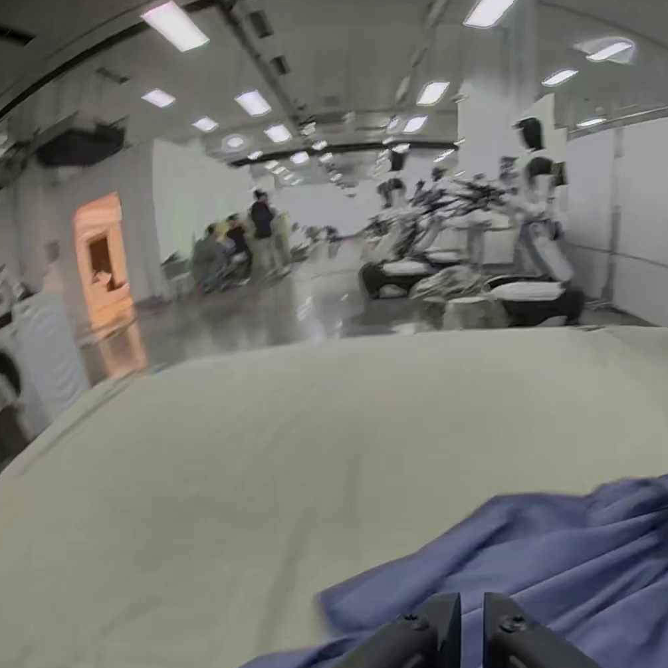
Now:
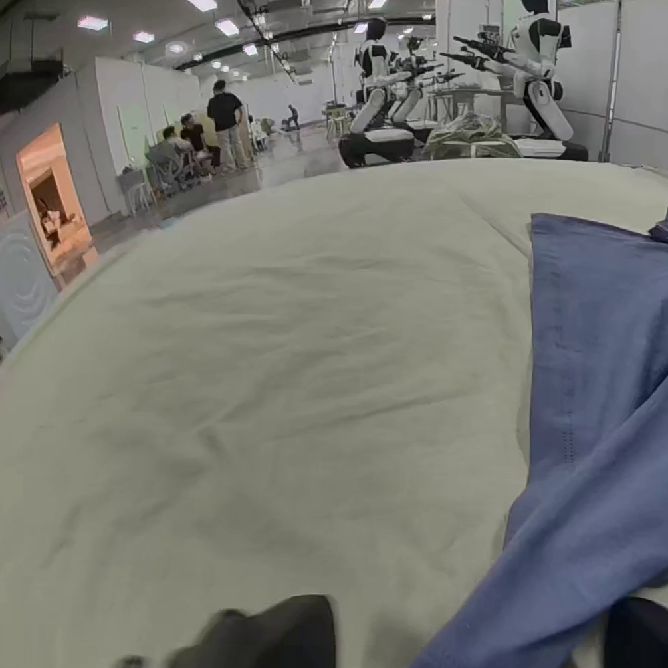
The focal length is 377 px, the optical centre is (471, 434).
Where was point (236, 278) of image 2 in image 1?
[144, 496]
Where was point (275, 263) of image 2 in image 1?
[171, 488]
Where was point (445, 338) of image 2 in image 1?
[212, 619]
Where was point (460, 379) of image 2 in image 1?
[201, 659]
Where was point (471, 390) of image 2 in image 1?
out of view
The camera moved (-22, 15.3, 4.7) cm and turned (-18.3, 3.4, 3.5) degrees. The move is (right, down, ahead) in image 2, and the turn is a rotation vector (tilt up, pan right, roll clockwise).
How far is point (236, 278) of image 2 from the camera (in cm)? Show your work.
In image 1: (144, 496)
Lens distortion: too large to triangulate
Depth by eye ≈ 32.1 cm
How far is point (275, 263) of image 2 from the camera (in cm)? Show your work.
In image 1: (171, 488)
Lens distortion: too large to triangulate
Depth by eye ≈ 33.8 cm
